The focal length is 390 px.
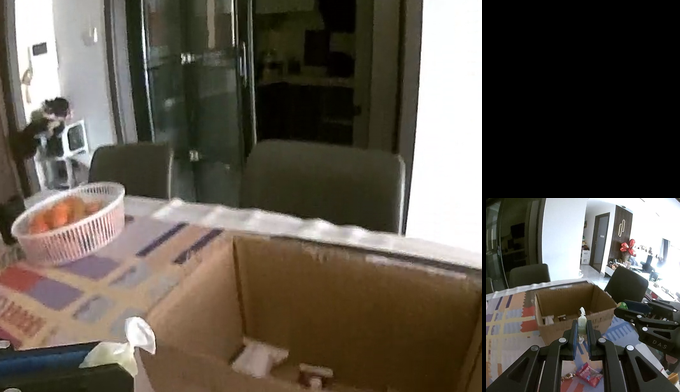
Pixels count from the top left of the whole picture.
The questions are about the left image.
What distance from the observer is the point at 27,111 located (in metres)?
2.178

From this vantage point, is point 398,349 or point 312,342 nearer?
point 398,349

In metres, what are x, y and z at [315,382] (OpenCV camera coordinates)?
(0.069, 0.176, 0.337)

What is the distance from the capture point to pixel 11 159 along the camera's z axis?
2269mm

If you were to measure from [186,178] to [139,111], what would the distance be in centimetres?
47.6

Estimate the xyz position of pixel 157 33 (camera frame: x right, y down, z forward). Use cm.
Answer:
(-45.8, -86.9, 191.9)

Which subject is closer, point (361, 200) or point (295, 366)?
point (295, 366)

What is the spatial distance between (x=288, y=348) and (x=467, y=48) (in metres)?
1.183

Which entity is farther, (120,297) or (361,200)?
(361,200)

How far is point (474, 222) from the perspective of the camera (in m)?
1.243

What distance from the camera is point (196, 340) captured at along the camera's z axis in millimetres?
315

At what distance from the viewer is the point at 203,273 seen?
1.054 feet

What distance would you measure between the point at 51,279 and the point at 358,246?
1.794 feet

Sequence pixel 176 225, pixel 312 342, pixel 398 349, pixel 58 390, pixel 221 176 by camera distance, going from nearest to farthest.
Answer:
1. pixel 58 390
2. pixel 398 349
3. pixel 312 342
4. pixel 176 225
5. pixel 221 176

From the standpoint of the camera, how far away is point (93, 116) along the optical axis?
2.192m

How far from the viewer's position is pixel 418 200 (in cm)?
134.4

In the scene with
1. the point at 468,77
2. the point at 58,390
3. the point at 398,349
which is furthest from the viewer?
the point at 468,77

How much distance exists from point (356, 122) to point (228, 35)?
0.699 m

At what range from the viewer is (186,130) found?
203.6 cm

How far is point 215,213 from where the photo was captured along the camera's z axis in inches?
32.23

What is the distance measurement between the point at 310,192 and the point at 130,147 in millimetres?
532

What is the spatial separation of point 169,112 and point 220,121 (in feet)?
1.112

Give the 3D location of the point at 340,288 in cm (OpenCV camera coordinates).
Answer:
(8.4, 7.7, 31.6)
